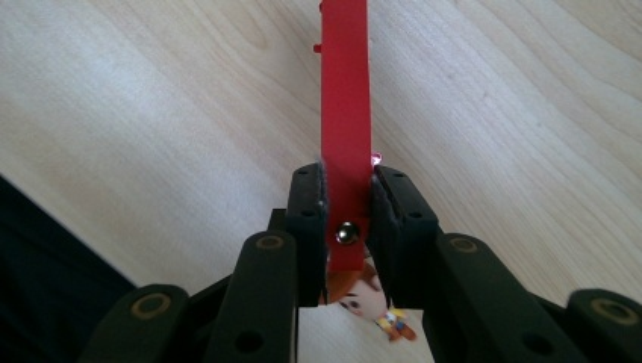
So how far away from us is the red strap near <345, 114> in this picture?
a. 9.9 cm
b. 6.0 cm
a. 9.9 cm
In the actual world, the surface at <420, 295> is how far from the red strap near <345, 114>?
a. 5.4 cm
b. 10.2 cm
a. 5.4 cm
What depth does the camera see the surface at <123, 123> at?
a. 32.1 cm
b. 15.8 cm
b. 15.8 cm
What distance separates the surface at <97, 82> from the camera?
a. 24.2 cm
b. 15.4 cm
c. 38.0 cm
b. 15.4 cm
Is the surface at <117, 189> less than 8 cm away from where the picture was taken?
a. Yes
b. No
b. No
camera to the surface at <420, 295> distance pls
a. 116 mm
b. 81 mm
b. 81 mm
